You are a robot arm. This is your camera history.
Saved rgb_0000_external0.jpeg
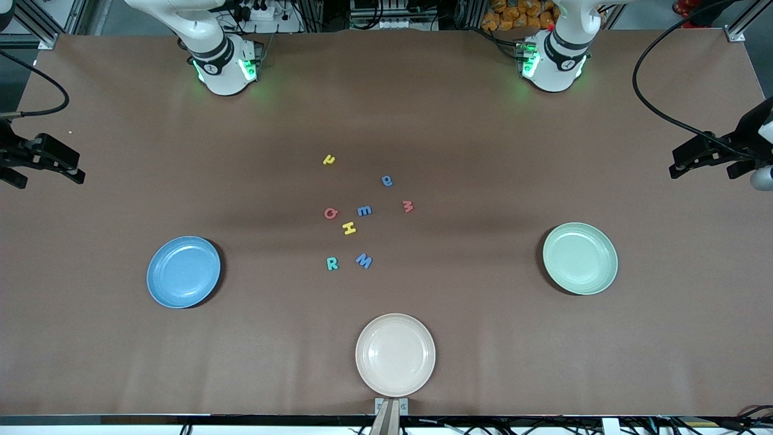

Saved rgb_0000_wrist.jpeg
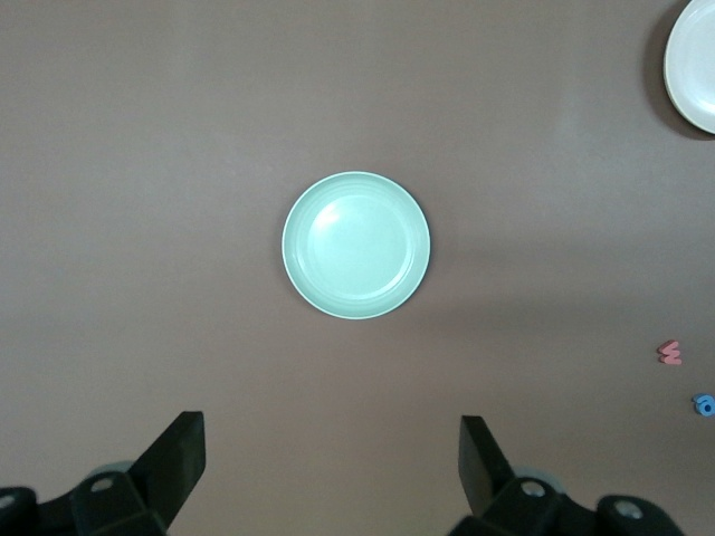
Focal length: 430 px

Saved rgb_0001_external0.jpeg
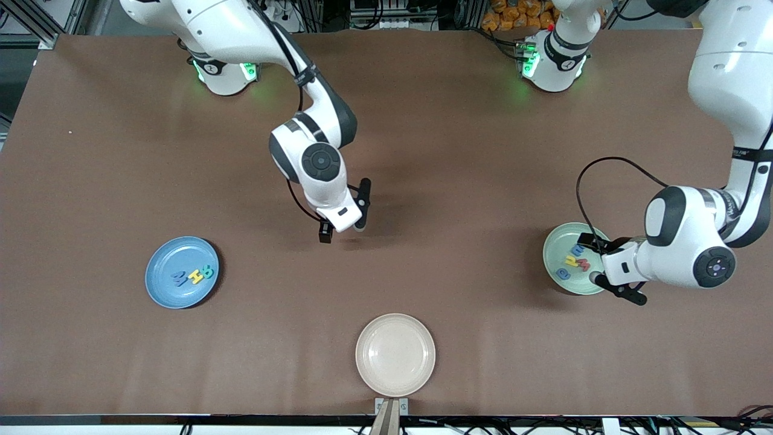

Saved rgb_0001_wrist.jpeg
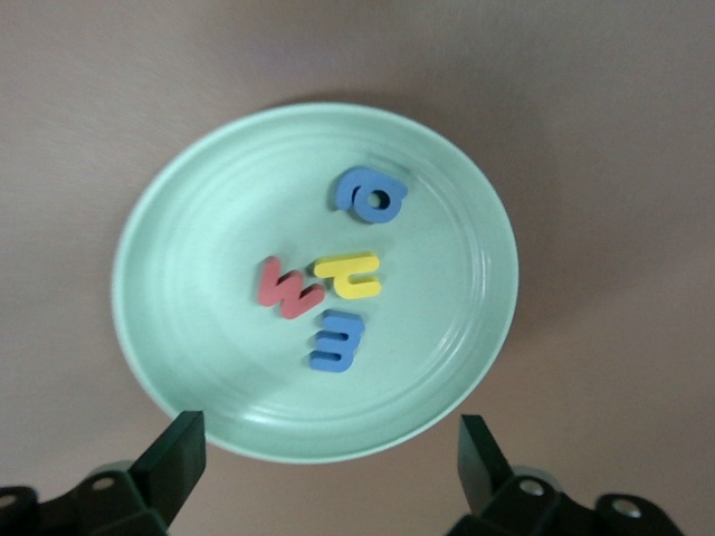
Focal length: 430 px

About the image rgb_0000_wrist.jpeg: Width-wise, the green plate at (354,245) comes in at 0.201 m.
